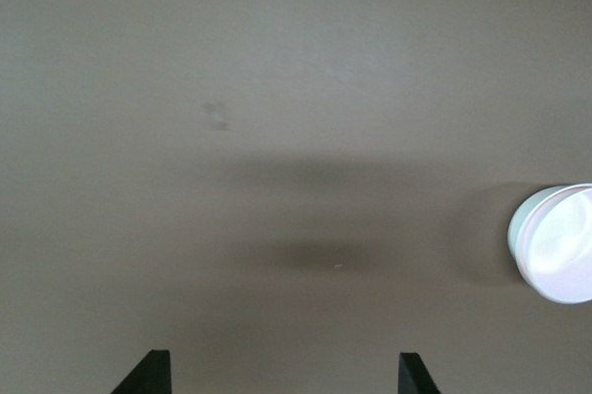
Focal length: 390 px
Operator: How far is the pink bowl at (576, 250) from where the fingertips are (centimetres)? Just the number.
Robot: 40.3
Operator: Range to the white bowl at (519, 231) (centimetres)? Just the number.
Robot: 40.7
Operator: Lateral shift needed to align the end effector with the white bowl at (519, 231) (centimetres)?
Robot: 23.1 right
